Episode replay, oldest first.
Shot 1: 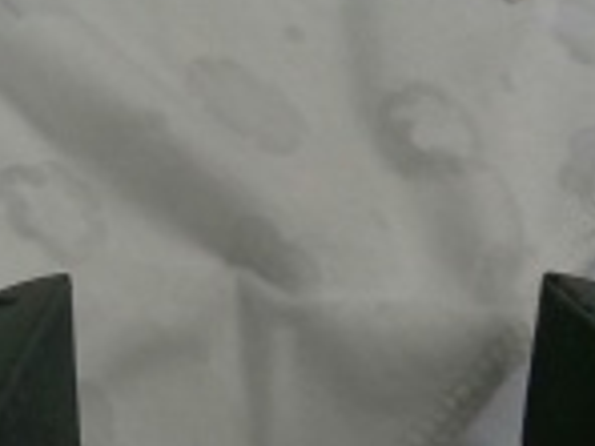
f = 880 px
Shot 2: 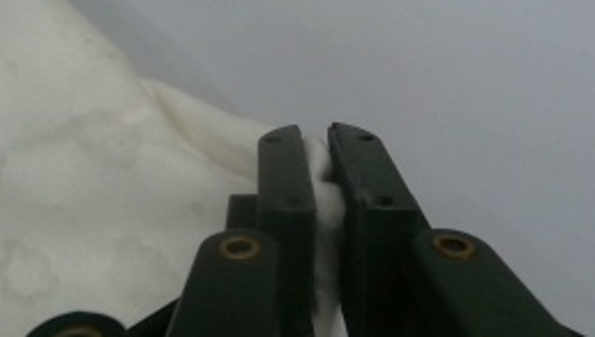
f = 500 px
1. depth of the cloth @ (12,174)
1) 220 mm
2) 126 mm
2) 126 mm
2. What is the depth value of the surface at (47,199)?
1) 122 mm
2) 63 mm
1) 122 mm
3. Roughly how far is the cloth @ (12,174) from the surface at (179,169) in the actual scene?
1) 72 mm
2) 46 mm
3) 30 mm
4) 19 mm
2) 46 mm
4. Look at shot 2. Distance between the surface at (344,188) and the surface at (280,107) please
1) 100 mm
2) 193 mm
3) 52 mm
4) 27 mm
1) 100 mm
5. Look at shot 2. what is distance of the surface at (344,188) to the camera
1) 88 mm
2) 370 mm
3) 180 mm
1) 88 mm
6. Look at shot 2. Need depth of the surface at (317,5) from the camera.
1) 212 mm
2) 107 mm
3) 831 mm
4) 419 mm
1) 212 mm
